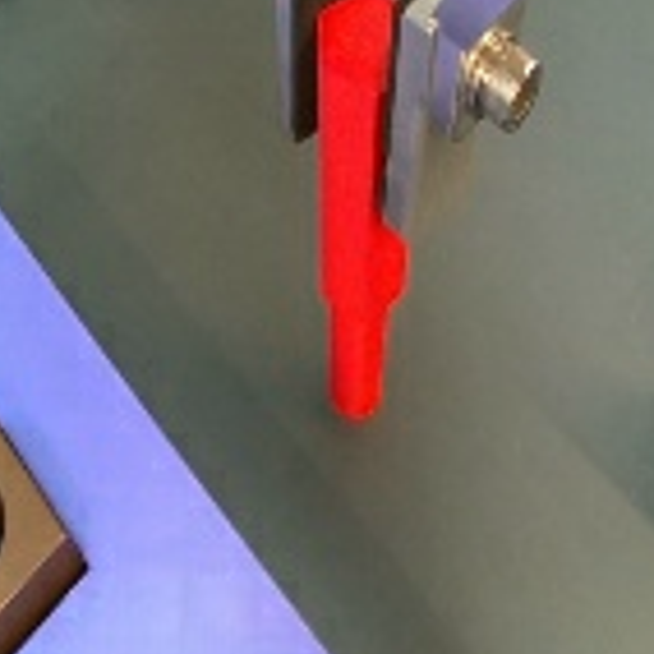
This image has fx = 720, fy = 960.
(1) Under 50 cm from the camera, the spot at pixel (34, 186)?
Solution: Yes
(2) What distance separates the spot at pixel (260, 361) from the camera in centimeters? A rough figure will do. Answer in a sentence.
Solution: I'd estimate 22 cm.
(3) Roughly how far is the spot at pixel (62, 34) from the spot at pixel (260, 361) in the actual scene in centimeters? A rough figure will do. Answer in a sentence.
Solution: I'd say 14 cm.
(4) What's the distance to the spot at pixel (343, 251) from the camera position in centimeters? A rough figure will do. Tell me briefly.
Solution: Somewhere near 16 cm.
